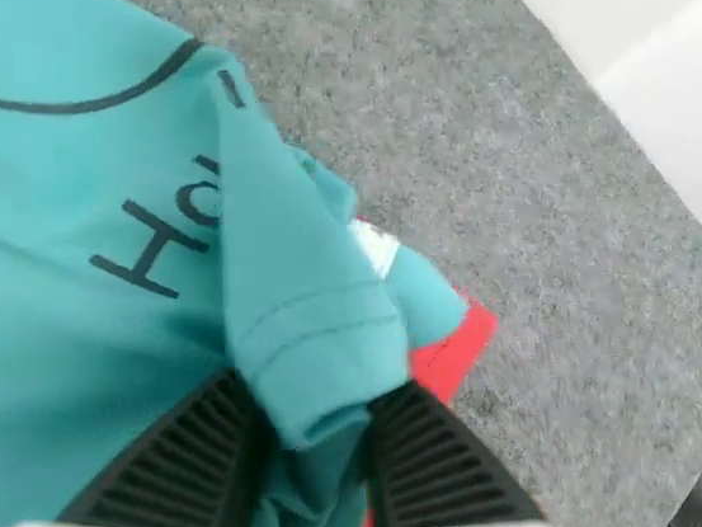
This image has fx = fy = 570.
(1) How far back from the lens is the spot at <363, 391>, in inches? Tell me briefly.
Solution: 4.3 inches from the camera.
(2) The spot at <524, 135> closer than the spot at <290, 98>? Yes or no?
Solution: no
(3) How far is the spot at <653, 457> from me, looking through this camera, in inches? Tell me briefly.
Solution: 11.0 inches.
